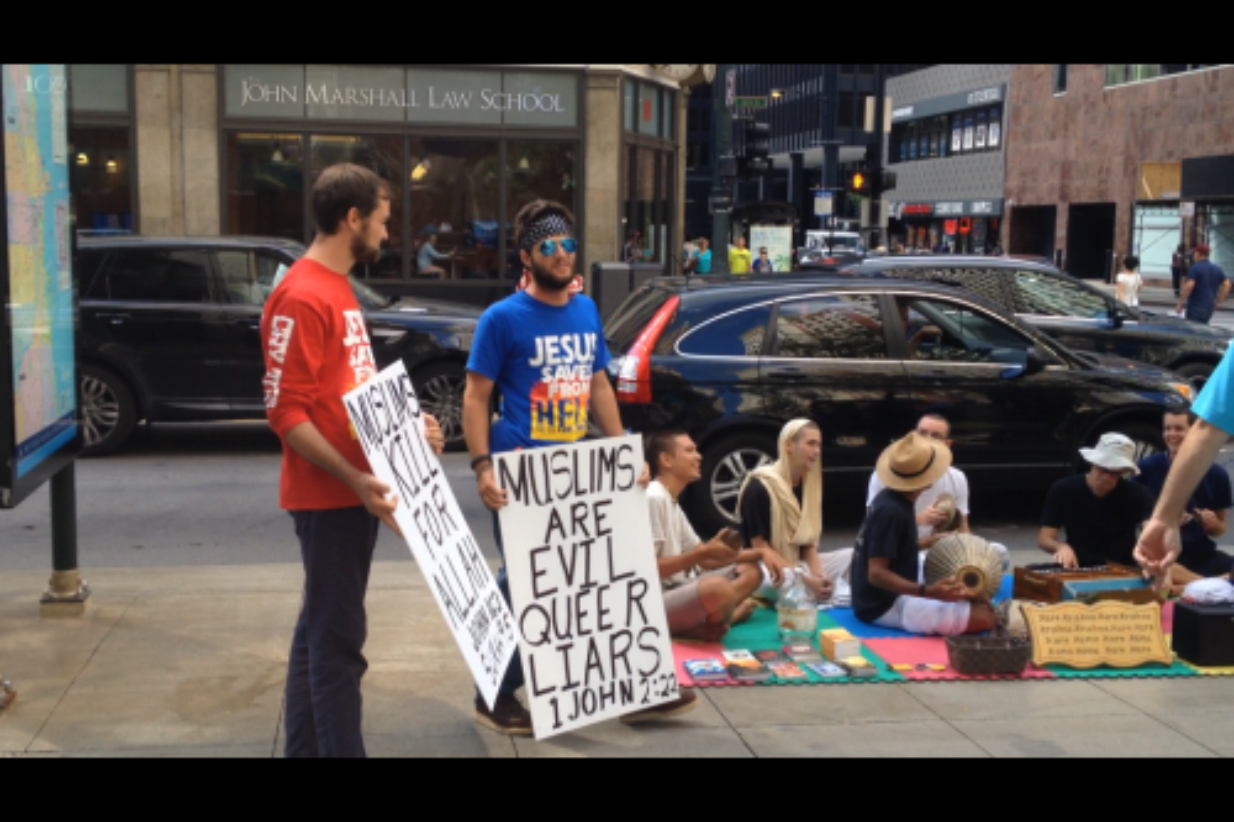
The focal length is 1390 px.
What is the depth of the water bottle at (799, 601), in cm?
648.0
